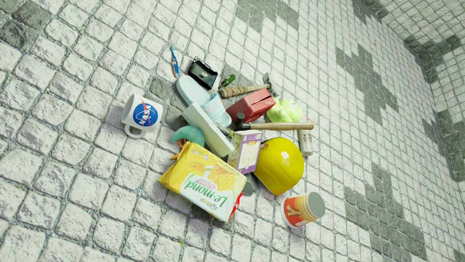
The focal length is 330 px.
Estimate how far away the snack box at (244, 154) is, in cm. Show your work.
Edge pixels: (252, 129), (243, 174)
True size ≈ 15.5 cm
Size in pixels = √((252 − 243)² + (174 − 129)²) = 46 px
Distance = focal length × true size ÷ size in pixels = 330 × 15.5 ÷ 46 = 111.2 cm
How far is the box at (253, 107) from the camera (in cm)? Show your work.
Edge pixels: (232, 120), (270, 94)
True size ≈ 17.7 cm
Size in pixels = √((270 − 232)² + (120 − 94)²) = 46 px
Distance = focal length × true size ÷ size in pixels = 330 × 17.7 ÷ 46 = 127.0 cm
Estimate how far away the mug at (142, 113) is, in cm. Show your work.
Edge pixels: (148, 99), (132, 137)
True size ≈ 12.3 cm
Size in pixels = √((148 − 132)² + (137 − 99)²) = 41 px
Distance = focal length × true size ÷ size in pixels = 330 × 12.3 ÷ 41 = 99.0 cm
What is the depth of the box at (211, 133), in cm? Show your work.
Edge pixels: (187, 107), (228, 154)
True size ≈ 20.3 cm
Size in pixels = √((228 − 187)² + (154 − 107)²) = 62 px
Distance = focal length × true size ÷ size in pixels = 330 × 20.3 ÷ 62 = 108.0 cm
